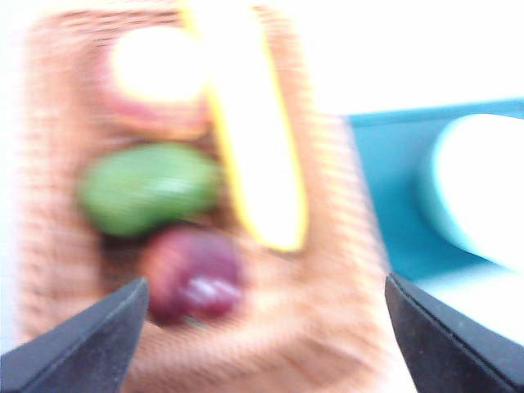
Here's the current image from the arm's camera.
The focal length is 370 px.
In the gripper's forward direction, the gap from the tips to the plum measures 7.1 centimeters.
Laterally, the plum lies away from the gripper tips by 4.1 centimeters left.
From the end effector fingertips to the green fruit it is 12.4 centimeters.
